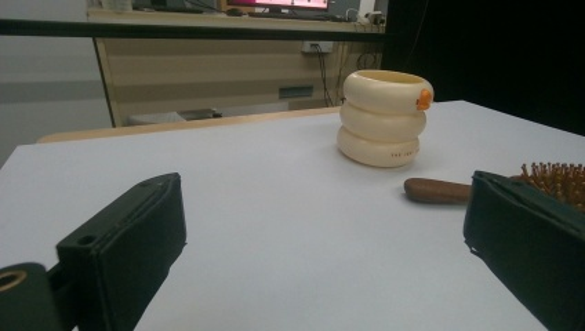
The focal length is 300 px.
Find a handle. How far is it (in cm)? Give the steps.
Location: (429, 191)
Opposite edges: (435, 203), (437, 181)
Apparent span = sqrt((437 - 435)**2 + (203 - 181)**2) = 22 px
Physical span ~ 2.1 cm
Depth = focal length * physical span / apparent span = 300 * 2.1 / 22 = 28.6 cm
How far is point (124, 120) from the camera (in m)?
1.35
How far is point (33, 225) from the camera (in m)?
0.23
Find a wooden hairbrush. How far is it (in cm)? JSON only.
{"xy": [558, 178], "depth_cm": 28.8}
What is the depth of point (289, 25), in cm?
145.2
